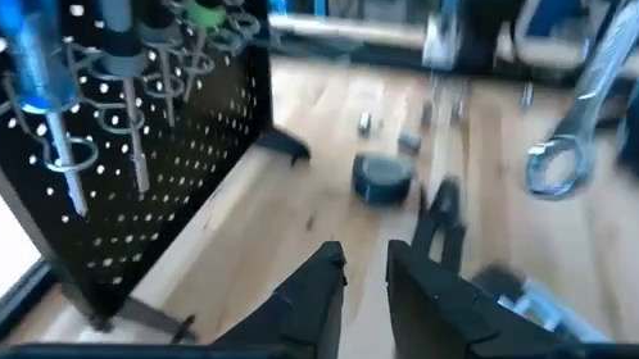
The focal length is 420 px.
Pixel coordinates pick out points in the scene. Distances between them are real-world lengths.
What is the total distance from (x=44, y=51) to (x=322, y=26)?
67.4 centimetres

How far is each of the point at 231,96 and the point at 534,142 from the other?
15.31 inches

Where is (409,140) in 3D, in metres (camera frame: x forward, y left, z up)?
(0.528, -0.115, 0.050)

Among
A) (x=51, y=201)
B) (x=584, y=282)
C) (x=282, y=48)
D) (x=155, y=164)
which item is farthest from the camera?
(x=282, y=48)

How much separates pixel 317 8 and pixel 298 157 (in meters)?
1.618

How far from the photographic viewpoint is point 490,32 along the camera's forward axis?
61.4 centimetres

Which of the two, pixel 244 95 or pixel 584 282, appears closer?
pixel 584 282

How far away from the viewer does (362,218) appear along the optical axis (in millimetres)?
439

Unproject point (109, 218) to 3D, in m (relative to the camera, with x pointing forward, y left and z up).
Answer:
(0.300, 0.150, -0.028)

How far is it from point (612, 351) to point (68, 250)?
30.0cm

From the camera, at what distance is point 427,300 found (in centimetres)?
7.2

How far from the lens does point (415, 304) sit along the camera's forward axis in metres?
0.079

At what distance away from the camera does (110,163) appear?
0.281 meters

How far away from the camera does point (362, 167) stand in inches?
17.73

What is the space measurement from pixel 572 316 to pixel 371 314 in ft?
0.571

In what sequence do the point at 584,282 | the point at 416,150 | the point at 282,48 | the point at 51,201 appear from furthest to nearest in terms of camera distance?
the point at 282,48 > the point at 416,150 > the point at 584,282 > the point at 51,201

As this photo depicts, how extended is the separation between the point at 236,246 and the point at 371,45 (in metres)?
0.466

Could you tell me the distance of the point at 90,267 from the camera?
11.57 inches

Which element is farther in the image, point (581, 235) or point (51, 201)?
point (581, 235)

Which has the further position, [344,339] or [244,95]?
[244,95]

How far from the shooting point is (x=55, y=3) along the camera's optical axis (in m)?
0.174

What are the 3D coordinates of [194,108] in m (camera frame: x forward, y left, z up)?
(0.368, 0.109, 0.062)

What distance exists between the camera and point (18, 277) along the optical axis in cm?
37.7
